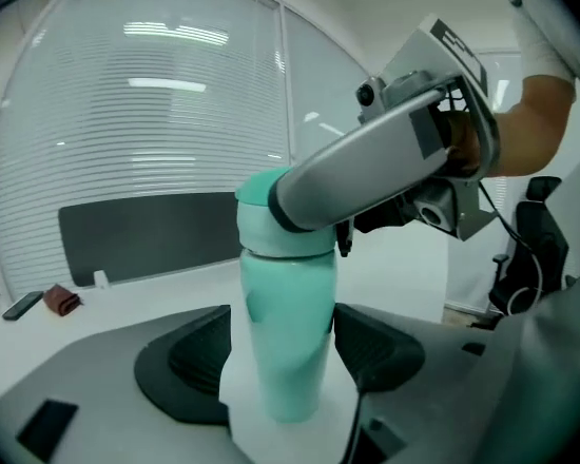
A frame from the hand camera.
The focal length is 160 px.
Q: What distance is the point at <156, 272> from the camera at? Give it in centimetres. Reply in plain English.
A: The camera sees the point at <156, 272> at a depth of 40.4 cm.
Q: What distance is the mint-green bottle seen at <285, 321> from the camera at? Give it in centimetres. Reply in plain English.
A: The camera sees the mint-green bottle seen at <285, 321> at a depth of 10.0 cm.
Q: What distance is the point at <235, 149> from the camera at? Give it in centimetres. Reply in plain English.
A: The camera sees the point at <235, 149> at a depth of 54.7 cm.
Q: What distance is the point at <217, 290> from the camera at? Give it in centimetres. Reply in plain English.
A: The camera sees the point at <217, 290> at a depth of 37.9 cm.
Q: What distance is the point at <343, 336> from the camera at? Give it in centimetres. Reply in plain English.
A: The camera sees the point at <343, 336> at a depth of 6.4 cm.
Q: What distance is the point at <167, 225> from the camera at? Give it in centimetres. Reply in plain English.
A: The camera sees the point at <167, 225> at a depth of 41.1 cm.
